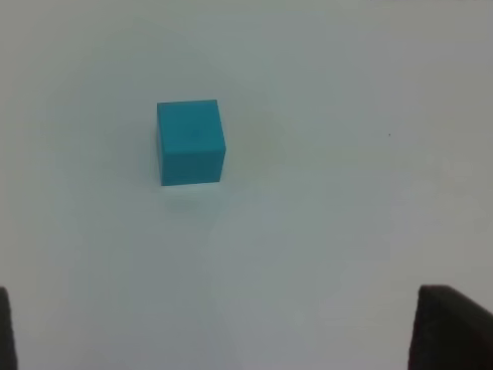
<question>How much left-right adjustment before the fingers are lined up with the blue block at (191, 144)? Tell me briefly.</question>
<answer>Just about 0.9 cm to the left.</answer>
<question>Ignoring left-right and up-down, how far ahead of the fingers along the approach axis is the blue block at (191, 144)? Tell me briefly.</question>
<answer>About 24.3 cm.</answer>
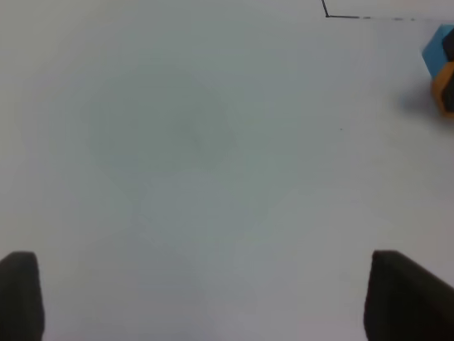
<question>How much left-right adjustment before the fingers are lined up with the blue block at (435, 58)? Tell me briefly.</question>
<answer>Just about 22.6 cm to the right.</answer>
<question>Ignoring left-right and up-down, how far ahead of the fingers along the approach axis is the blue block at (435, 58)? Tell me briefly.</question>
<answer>About 37.2 cm.</answer>
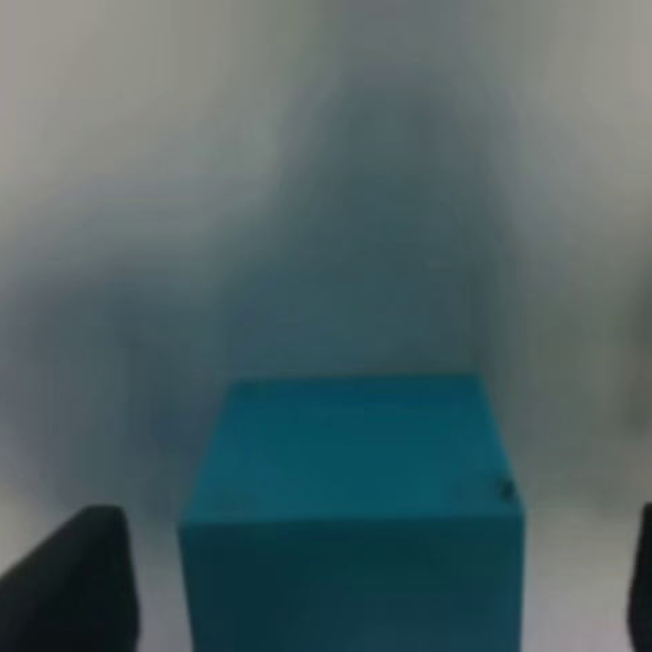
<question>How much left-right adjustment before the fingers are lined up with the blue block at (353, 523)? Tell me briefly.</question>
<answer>Just about 0.6 cm to the left.</answer>
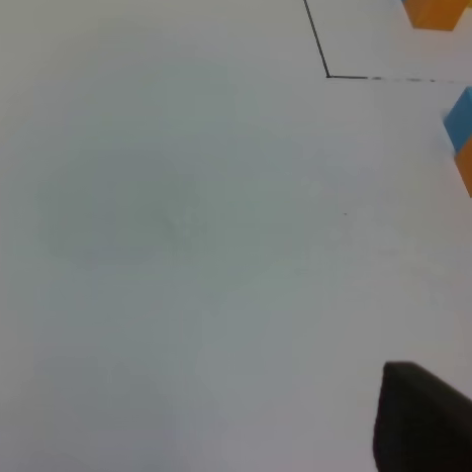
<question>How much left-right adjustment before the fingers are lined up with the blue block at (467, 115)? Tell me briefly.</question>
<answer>Just about 22.8 cm to the right.</answer>
